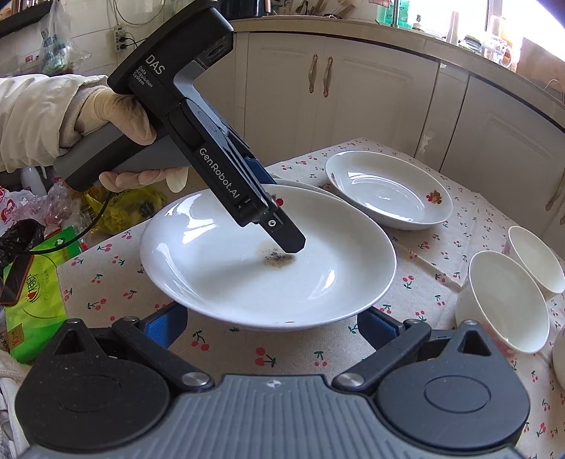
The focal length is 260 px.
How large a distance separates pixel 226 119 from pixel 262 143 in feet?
0.870

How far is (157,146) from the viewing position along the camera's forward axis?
0.170 metres

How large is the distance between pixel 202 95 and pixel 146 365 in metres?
1.441

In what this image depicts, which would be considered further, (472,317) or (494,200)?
(494,200)

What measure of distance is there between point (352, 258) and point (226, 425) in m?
0.149

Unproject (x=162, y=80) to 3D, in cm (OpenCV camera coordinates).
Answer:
(-6.7, -9.8, 12.7)

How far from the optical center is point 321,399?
5.0cm

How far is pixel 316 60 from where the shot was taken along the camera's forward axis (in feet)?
2.329

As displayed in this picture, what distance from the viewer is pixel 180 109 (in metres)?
0.131

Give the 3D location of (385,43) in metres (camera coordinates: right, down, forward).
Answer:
(0.299, -0.534, 0.508)

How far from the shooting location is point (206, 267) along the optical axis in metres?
0.163

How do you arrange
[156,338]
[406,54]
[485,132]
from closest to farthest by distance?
[156,338], [485,132], [406,54]

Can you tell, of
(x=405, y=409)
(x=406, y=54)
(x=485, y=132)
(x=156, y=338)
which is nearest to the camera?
(x=405, y=409)

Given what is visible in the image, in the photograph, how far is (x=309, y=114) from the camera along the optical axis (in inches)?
33.44

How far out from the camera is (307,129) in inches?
35.06

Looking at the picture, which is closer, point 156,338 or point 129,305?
point 156,338

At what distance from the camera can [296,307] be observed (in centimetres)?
14.4

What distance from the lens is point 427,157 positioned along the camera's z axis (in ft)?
2.070

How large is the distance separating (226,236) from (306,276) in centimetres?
6.7

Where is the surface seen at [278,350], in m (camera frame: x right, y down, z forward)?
(0.003, 0.076, 0.174)

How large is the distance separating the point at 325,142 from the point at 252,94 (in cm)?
40.3

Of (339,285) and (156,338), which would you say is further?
(339,285)

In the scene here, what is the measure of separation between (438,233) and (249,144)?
1022 mm
